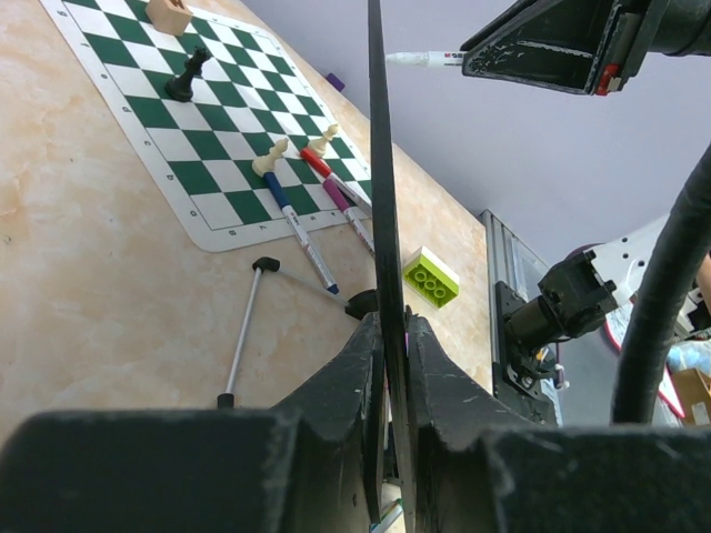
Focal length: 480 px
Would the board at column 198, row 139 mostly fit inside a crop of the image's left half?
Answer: yes
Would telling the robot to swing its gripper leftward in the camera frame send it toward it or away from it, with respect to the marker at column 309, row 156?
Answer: toward it
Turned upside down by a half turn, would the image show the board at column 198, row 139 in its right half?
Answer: yes
